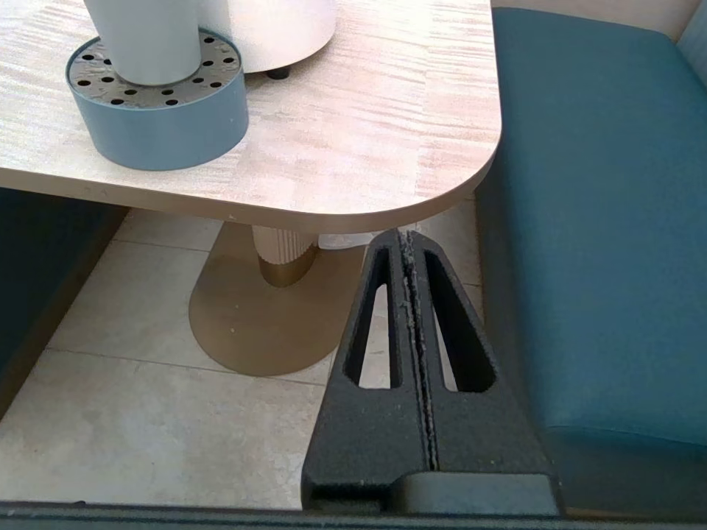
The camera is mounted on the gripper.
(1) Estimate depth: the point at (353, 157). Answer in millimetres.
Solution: 358 millimetres
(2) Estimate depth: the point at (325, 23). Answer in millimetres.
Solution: 431 millimetres
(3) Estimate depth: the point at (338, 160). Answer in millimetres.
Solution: 356 millimetres
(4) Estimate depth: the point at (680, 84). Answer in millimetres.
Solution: 1023 millimetres
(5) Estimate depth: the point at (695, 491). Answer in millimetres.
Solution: 632 millimetres
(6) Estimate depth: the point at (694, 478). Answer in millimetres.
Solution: 605 millimetres
